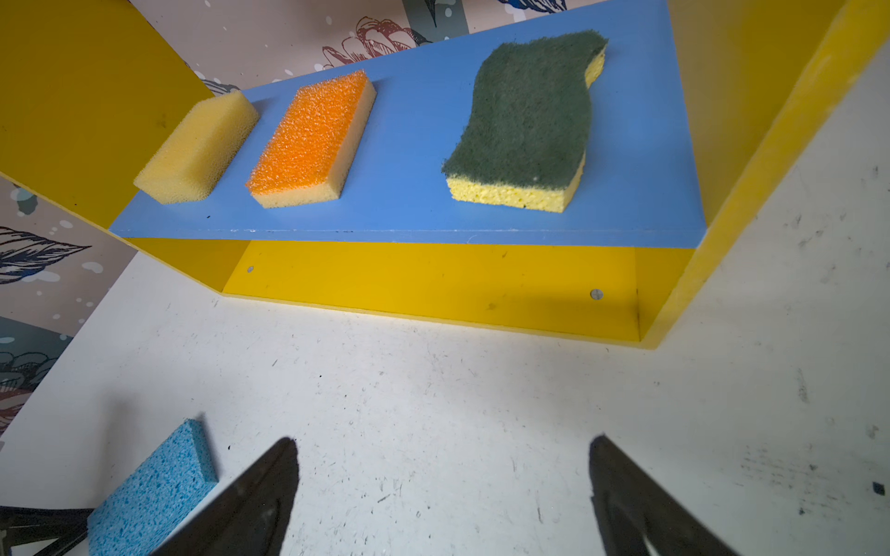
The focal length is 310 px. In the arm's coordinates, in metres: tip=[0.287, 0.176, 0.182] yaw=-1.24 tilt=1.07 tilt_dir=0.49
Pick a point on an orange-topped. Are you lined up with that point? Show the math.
Orange-topped: pixel (313, 139)
Spot straight below the gripper: (511, 480)
Error right in the image ≈ -0.103 m
Error up in the image ≈ 0.195 m
Image right, in the arm's axes = (cos(yaw), sin(yaw)) = (cos(-1.24), sin(-1.24)) = (0.325, -0.946)
Image up, in the arm's axes = (-sin(yaw), cos(yaw)) = (0.946, 0.325)
Move = error right × image right + error up × image up = -0.103 × (0.325, -0.946) + 0.195 × (0.946, 0.325) = (0.151, 0.161) m
New position = tip + move = (0.287, 0.176) + (0.151, 0.161) = (0.438, 0.337) m
Length of the move = √(0.151² + 0.161²) = 0.221 m
Lined up (within 0.02 m)? 0.221 ≥ 0.02, so no
